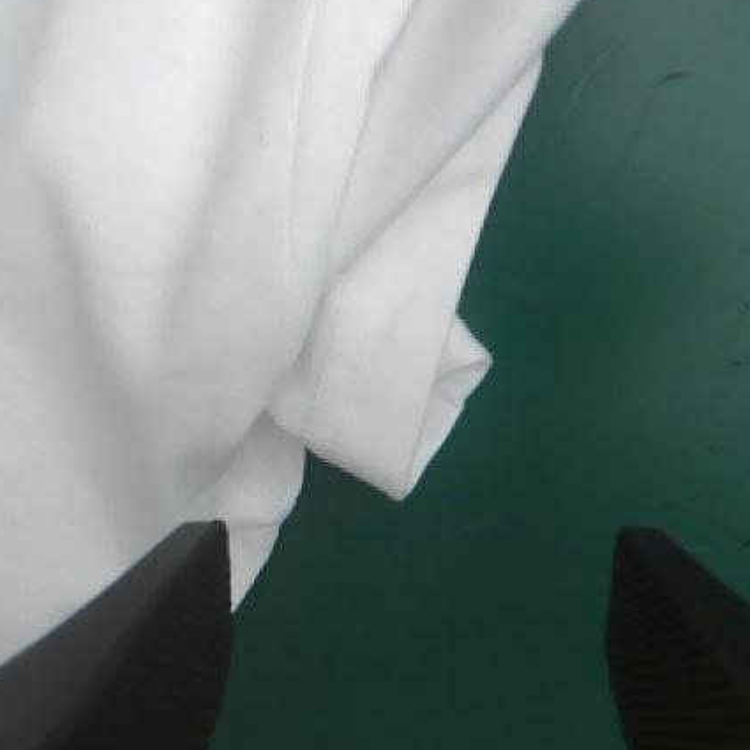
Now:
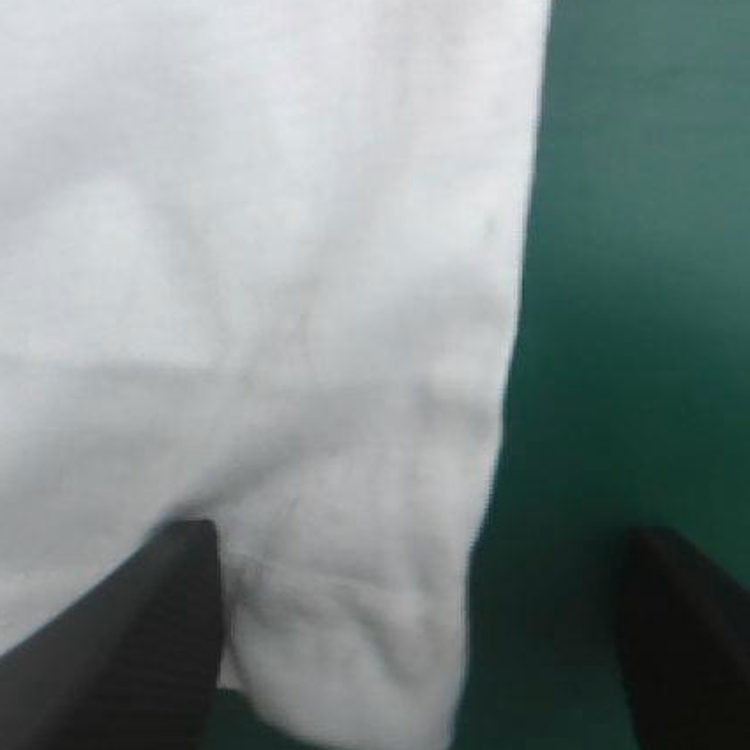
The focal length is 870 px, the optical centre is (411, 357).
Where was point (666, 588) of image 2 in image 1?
on the gripper
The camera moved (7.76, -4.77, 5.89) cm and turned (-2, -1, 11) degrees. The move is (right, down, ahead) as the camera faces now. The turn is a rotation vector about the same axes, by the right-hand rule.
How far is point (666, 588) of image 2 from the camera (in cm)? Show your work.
In image 1: it moves with the camera, so can't triangulate
Depth ≈ 10.3 cm
